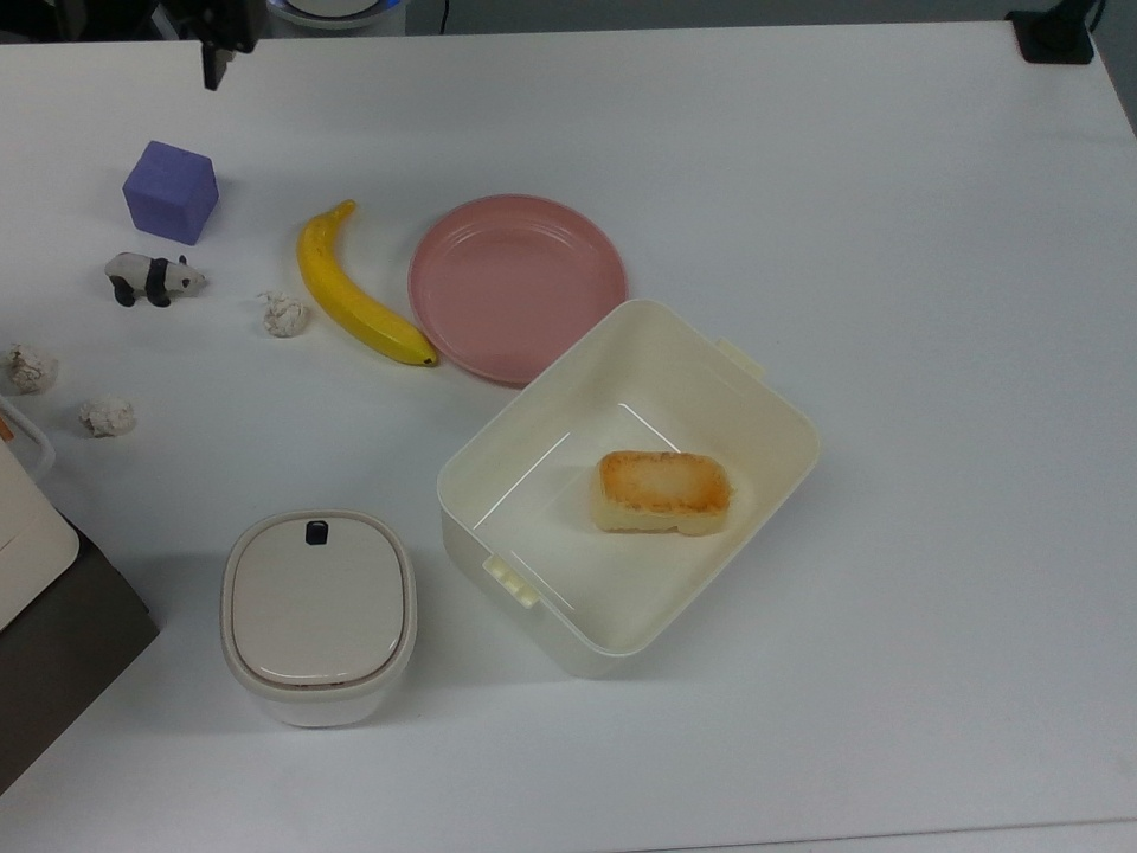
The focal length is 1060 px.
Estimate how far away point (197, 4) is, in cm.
59.8
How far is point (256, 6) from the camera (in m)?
0.603
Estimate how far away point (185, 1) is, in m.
0.591
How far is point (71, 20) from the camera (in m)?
0.642
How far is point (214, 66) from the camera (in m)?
0.637
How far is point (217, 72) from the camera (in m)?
0.642
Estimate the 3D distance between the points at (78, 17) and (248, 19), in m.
0.118
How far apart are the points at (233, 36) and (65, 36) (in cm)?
12.2
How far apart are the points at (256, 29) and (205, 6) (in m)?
0.034
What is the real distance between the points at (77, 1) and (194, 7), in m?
0.095
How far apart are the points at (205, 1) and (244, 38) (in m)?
0.038
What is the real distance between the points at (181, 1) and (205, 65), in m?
0.049
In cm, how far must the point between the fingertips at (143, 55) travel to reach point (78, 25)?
4.3
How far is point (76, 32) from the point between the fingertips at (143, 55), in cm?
4.3
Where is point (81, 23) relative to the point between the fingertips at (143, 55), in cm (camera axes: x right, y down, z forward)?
-3.9, -2.0, -0.1
